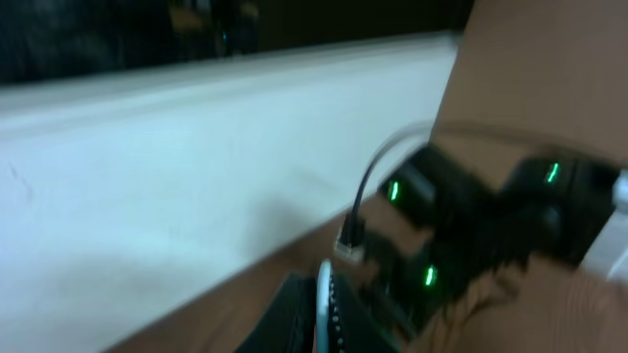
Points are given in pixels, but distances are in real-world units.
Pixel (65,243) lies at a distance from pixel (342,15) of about fifty-four centimetres.
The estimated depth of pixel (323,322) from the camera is eight centimetres.
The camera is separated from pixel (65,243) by thirty-six centimetres.
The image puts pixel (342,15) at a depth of fifty-seven centimetres.
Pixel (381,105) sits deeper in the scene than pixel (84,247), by thirty-one centimetres.
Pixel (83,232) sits thirty-seven centimetres from the camera.
